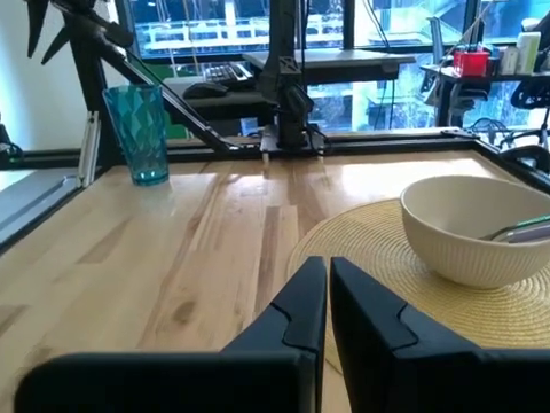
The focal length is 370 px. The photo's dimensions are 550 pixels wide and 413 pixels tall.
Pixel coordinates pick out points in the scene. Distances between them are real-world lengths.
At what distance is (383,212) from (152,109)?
1.315 ft

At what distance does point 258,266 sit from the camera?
405 millimetres

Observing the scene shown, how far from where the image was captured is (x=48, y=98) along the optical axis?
3.04 meters

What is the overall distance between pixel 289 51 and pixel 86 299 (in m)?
0.52

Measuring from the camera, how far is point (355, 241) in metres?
0.43

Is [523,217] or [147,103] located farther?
[147,103]

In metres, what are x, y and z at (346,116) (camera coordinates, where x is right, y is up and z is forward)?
(0.649, 0.809, 3.318)

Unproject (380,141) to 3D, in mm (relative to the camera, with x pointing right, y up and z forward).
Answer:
(226, 137, 778)

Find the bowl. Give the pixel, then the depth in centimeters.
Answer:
[480,231], 39.6 centimeters

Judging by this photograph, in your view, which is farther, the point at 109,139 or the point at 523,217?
the point at 109,139

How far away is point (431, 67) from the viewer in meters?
2.98

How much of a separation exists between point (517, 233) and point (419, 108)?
3.28 m

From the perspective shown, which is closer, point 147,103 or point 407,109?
point 147,103

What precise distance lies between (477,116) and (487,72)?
1.05 metres

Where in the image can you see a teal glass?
[141, 132]

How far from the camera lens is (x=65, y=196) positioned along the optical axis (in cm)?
61.9

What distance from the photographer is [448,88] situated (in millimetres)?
2824

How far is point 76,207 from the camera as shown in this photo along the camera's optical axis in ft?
1.91

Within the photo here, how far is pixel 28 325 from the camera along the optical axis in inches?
13.55
